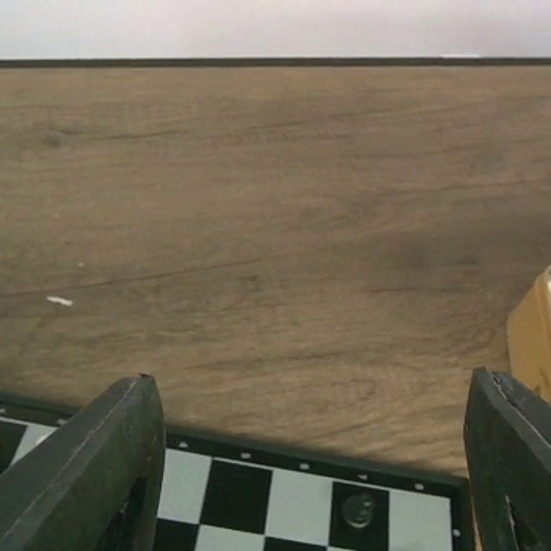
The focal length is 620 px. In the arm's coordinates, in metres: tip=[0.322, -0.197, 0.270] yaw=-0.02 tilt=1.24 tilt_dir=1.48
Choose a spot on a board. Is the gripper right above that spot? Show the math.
Board: pixel (286, 515)
Going straight down, the gripper lands: below the picture
Offset right in the picture ≈ 0.036 m
Offset up in the picture ≈ 0.060 m
Picture right, in the arm's axes = (cos(yaw), sin(yaw)) = (cos(-0.02), sin(-0.02)) = (1.000, -0.020)
Picture up, in the arm's axes = (-sin(yaw), cos(yaw)) = (0.020, 1.000)
Move = offset right × picture right + offset up × picture up = 0.036 × (1.000, -0.020) + 0.060 × (0.020, 1.000) = (0.037, 0.059) m
New position = tip + move = (0.322, -0.197) + (0.037, 0.059) = (0.359, -0.138) m
Distance to move = √(0.037² + 0.059²) = 0.070 m
Lined up (within 0.02 m)? 0.070 ≥ 0.02, so no
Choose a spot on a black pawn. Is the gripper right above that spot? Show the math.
Black pawn: pixel (357, 510)
Going straight down, the gripper lands: below the picture
Offset right in the picture ≈ 0.072 m
Offset up in the picture ≈ 0.063 m
Picture right, in the arm's axes = (cos(yaw), sin(yaw)) = (cos(-0.02), sin(-0.02)) = (1.000, -0.020)
Picture up, in the arm's axes = (-sin(yaw), cos(yaw)) = (0.020, 1.000)
Move = offset right × picture right + offset up × picture up = 0.072 × (1.000, -0.020) + 0.063 × (0.020, 1.000) = (0.073, 0.062) m
New position = tip + move = (0.322, -0.197) + (0.073, 0.062) = (0.395, -0.135) m
Distance to move = √(0.073² + 0.062²) = 0.096 m
Lined up (within 0.02 m)? 0.096 ≥ 0.02, so no
